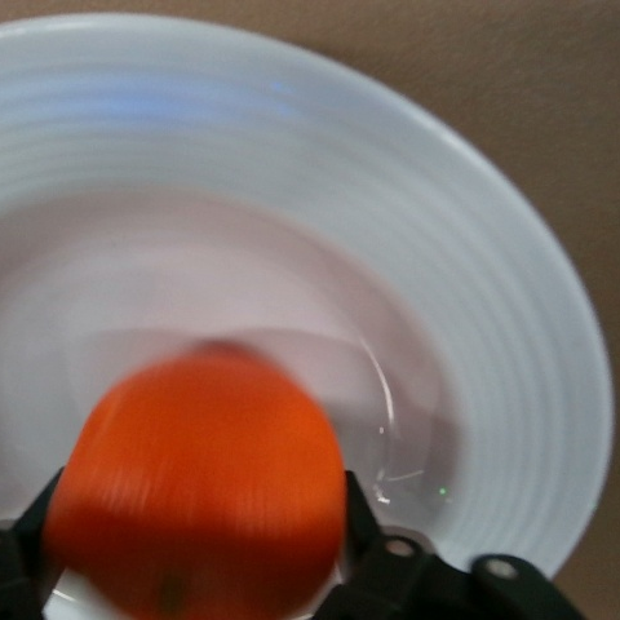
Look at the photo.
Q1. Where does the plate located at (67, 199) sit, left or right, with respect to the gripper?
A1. Left

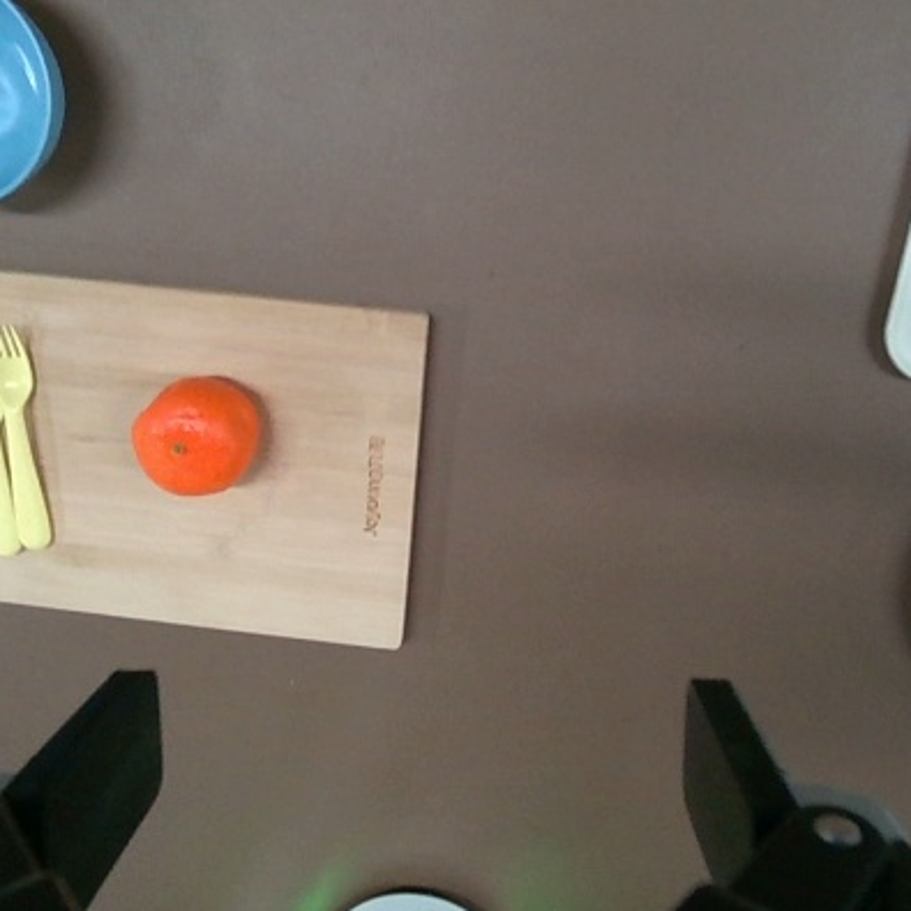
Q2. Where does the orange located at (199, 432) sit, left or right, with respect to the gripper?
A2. Left

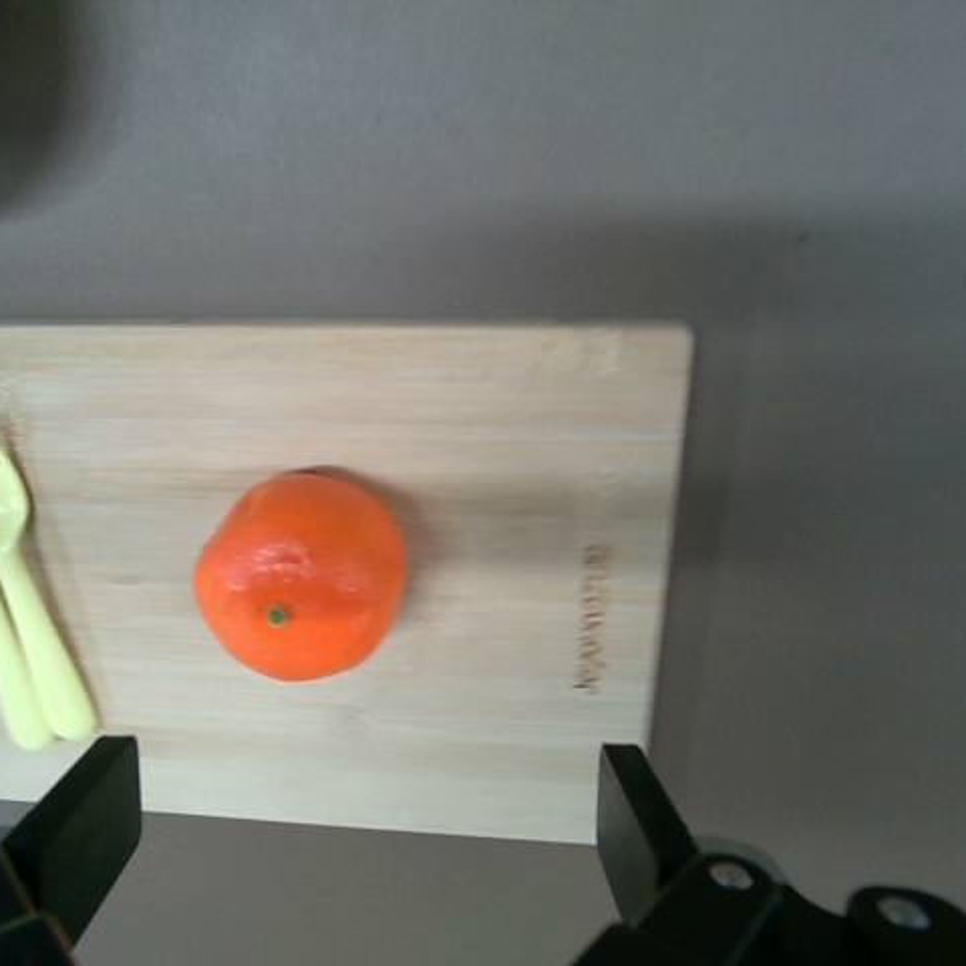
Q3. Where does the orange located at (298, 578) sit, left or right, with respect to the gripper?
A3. Left

